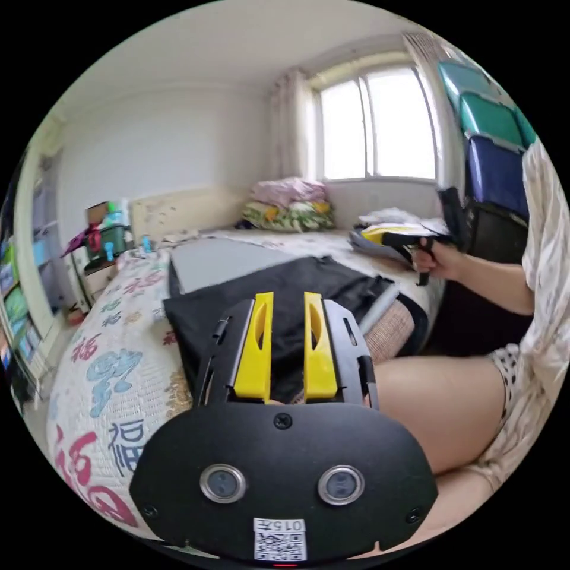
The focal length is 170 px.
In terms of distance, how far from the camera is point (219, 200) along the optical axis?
2.078 m

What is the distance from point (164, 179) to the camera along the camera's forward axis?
1.531 m

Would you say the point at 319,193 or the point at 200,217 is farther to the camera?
the point at 200,217

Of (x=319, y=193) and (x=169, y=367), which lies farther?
(x=319, y=193)

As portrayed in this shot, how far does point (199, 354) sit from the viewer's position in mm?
238

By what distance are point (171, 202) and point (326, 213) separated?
1.958 meters

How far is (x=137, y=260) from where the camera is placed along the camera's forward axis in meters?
1.111

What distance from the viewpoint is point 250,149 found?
2.030m

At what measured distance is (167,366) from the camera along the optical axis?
246mm

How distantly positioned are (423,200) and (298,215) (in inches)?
45.99

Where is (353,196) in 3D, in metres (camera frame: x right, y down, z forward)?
(0.711, -0.996, 1.535)

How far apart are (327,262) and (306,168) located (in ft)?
6.093

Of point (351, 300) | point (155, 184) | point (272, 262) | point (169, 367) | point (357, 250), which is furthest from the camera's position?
point (155, 184)

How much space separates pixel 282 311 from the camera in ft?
1.167

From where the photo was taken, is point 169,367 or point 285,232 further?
point 285,232

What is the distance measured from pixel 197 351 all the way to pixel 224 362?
22.3 cm

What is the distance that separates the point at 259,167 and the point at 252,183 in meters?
0.326

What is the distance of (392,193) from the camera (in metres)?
1.224

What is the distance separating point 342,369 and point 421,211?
169.4cm

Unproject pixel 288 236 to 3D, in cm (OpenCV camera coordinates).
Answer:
(1.4, -47.8, 142.3)

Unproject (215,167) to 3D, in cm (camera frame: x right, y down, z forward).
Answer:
(-101.6, -176.6, 188.1)

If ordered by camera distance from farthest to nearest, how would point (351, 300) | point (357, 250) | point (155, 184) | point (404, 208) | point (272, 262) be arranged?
1. point (155, 184)
2. point (404, 208)
3. point (357, 250)
4. point (272, 262)
5. point (351, 300)

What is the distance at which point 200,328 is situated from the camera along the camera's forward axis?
297mm
